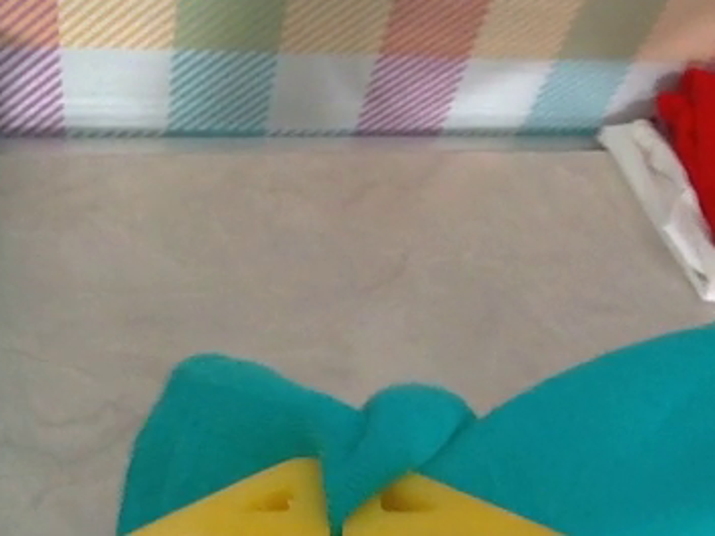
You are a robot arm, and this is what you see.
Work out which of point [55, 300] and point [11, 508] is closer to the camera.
point [11, 508]
